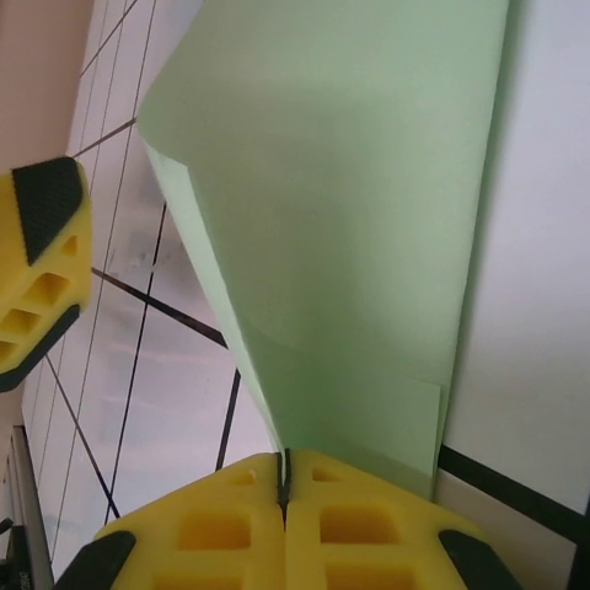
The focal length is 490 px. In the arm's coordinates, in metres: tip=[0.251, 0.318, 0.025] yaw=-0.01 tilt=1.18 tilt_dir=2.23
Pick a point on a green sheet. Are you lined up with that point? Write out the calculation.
Green sheet: pixel (350, 228)
Where the gripper would land if lowered vertically: (346, 478)
Error right in the picture: about 0.010 m
Error up in the picture: about 0.053 m
Picture right, in the arm's axes = (cos(yaw), sin(yaw)) = (cos(-0.01), sin(-0.01)) = (1.000, -0.010)
Picture up, in the arm's axes = (-sin(yaw), cos(yaw)) = (0.010, 1.000)
Move = error right * picture right + error up * picture up = 0.010 * (1.000, -0.010) + 0.053 * (0.010, 1.000) = (0.011, 0.053) m
Goal = tip + move = (0.251, 0.318) + (0.011, 0.053) = (0.262, 0.371) m
Length of the move = sqrt(0.011^2 + 0.053^2) = 0.054 m
Lined up (within 0.02 m)? 0.054 >= 0.02, so no
